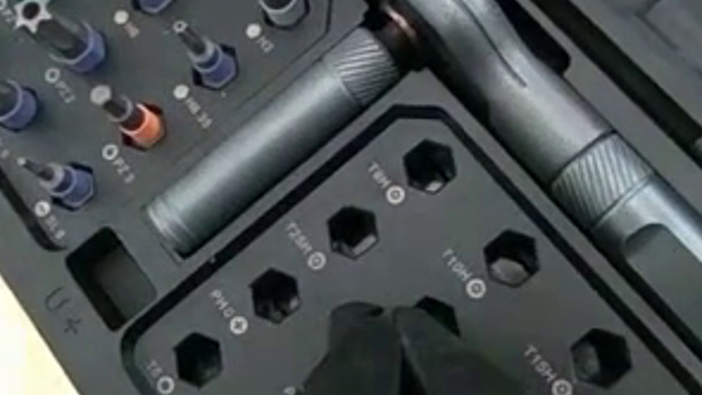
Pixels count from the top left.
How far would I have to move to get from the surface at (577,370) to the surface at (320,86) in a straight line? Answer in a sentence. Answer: The distance of the surface at (577,370) from the surface at (320,86) is about 52 mm.
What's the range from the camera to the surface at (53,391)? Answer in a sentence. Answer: In camera coordinates, the surface at (53,391) has a depth of 129 mm.
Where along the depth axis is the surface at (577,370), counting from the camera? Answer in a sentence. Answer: From the look of it, the surface at (577,370) is 99 mm from the camera.
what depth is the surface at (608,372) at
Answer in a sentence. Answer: Relative to the camera, the surface at (608,372) sits at a depth of 99 mm.
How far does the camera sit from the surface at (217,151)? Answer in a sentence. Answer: The camera is separated from the surface at (217,151) by 111 mm.
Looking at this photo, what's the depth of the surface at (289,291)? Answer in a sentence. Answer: The z-distance from the camera to the surface at (289,291) is 111 mm.
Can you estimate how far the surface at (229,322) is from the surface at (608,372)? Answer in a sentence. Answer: From the surface at (608,372) to the surface at (229,322) it is 51 mm.
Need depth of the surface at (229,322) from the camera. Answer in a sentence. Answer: The surface at (229,322) is at a depth of 108 mm.
